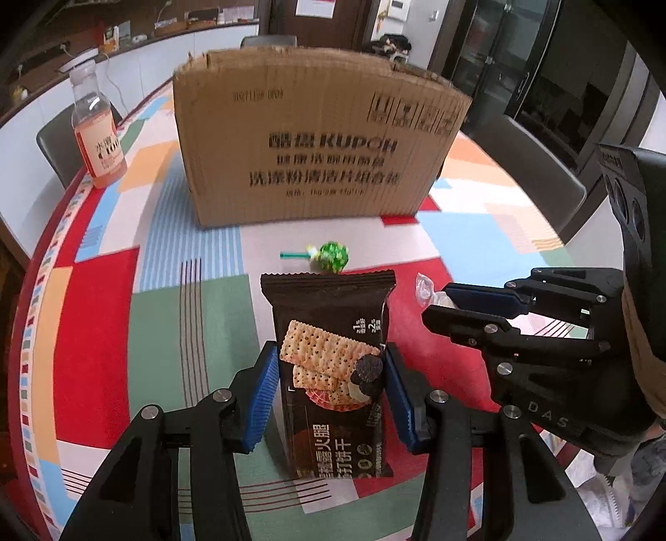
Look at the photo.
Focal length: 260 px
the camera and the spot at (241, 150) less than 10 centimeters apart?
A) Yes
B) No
B)

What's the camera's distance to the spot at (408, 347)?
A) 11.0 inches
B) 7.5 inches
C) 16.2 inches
B)

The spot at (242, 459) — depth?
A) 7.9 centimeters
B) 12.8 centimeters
B)

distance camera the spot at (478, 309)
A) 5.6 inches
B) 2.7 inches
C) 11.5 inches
A)

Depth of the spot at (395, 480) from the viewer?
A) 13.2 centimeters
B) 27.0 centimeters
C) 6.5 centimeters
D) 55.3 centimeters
A)

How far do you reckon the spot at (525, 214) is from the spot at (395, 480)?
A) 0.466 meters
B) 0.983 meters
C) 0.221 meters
A)

